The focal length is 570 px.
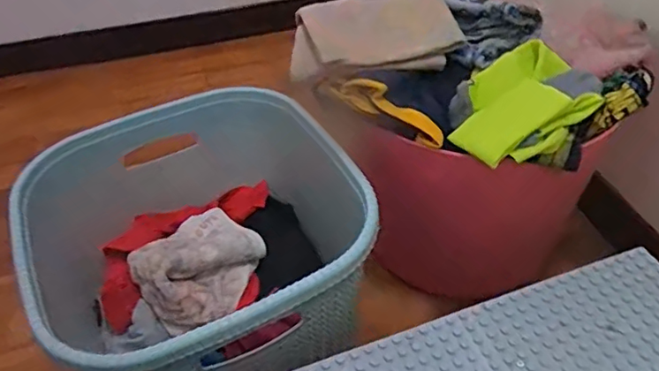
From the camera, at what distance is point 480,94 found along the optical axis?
0.777m

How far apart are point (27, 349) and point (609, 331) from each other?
898mm

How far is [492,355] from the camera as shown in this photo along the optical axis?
1.928 ft

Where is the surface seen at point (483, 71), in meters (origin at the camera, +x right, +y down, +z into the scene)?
(0.218, -0.162, 0.803)

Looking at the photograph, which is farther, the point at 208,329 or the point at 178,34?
the point at 178,34

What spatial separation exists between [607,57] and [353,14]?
15.03 inches

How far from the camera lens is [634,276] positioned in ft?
2.122

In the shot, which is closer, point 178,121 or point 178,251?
point 178,251

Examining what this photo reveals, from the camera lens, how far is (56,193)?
2.523ft

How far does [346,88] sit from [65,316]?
0.545m

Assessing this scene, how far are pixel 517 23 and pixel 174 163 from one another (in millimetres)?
555

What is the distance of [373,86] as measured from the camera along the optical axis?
2.470ft

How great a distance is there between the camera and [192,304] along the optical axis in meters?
0.774

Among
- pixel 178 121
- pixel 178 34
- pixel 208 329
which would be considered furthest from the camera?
pixel 178 34

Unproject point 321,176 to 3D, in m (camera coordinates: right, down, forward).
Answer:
(-0.014, -0.016, 0.980)

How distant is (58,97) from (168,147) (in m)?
0.879

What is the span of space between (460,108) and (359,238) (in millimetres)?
259

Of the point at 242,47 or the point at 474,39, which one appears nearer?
the point at 474,39

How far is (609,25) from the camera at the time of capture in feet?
3.080

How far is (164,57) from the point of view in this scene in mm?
1674

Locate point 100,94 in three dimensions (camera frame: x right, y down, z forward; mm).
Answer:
(-669, -264, 1659)

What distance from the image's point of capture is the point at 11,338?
97.6cm

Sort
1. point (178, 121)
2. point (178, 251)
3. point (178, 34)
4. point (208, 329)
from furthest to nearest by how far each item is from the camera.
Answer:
point (178, 34), point (178, 121), point (178, 251), point (208, 329)
